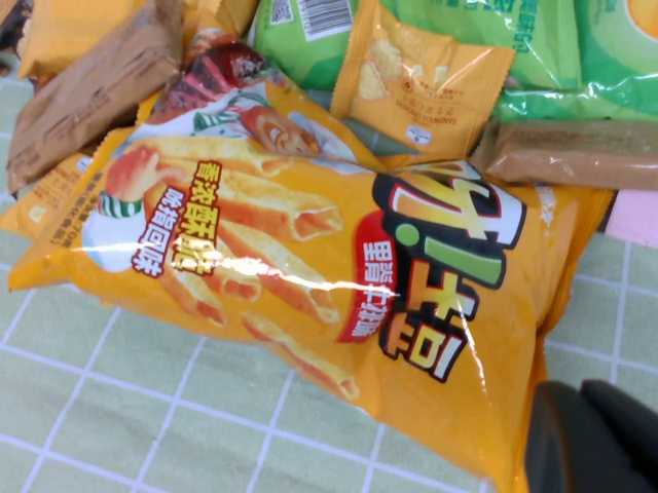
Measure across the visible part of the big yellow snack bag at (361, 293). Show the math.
True size ≈ 21.0 cm
Edges: (57, 216), (542, 340)
Size in pixels = √((542 - 57)² + (340 - 216)²) = 501 px
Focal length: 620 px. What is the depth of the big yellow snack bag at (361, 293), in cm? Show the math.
Depth = focal length · true size / size in pixels = 620 · 21.0 / 501 = 26.0 cm
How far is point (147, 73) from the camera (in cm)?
30.1
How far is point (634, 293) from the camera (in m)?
0.310
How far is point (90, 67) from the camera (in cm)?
32.7
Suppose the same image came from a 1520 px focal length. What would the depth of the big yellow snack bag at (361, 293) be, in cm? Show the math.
Depth = focal length · true size / size in pixels = 1520 · 21.0 / 501 = 63.7 cm
